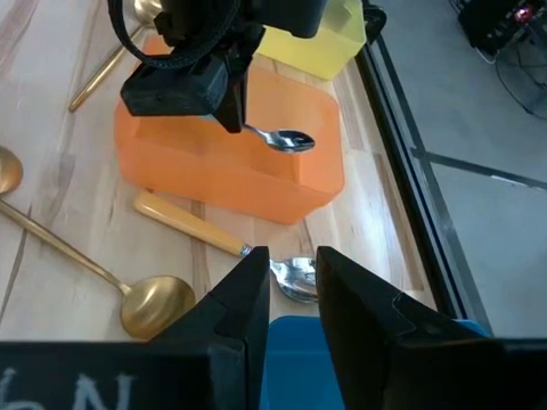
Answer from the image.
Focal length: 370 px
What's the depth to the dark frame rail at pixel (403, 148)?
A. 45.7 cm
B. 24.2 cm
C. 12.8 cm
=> A
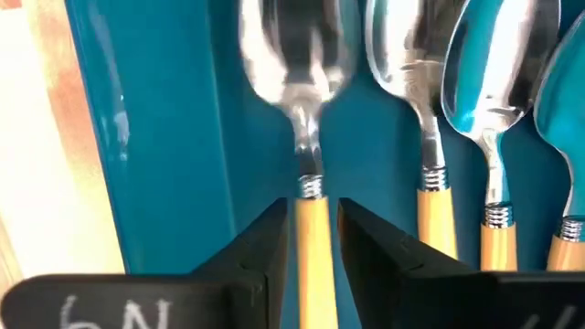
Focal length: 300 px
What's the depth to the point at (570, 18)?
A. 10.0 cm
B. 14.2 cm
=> A
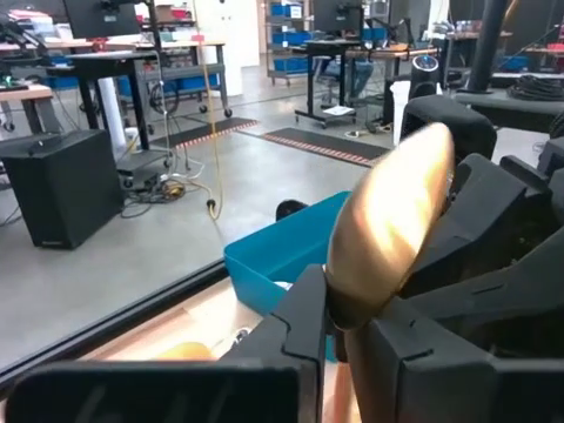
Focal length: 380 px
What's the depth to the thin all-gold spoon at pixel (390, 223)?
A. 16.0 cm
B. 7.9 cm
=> B
